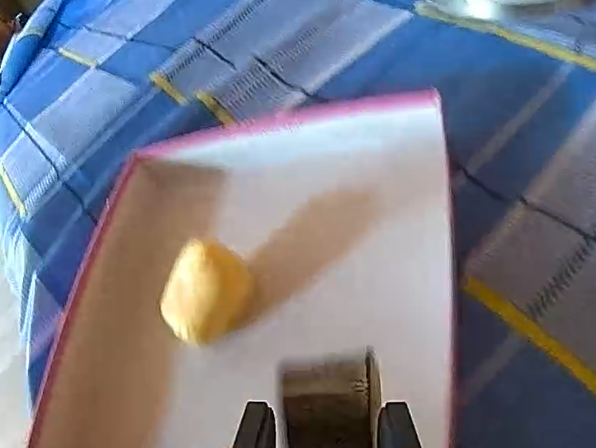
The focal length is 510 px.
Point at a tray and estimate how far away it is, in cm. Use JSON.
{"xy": [351, 198], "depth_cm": 24.7}
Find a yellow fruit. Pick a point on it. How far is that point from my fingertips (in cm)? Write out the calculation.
Where the fingertips would meet: at (329, 421), depth ≈ 12.9 cm
Yellow fruit: at (205, 302), depth ≈ 21.3 cm
Ahead = object depth - fingertip depth = 21.3 - 12.9 = 8.4 cm
Right of the fingertips ≈ -5.3 cm
Down from the fingertips ≈ -2.7 cm
Straight-line distance = √(ahead² + right² + down²) = √(8.4² + (-5.3)² + (-2.7)²) = 10.3 cm
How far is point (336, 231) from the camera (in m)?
0.241
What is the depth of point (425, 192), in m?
0.233
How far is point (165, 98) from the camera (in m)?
0.359
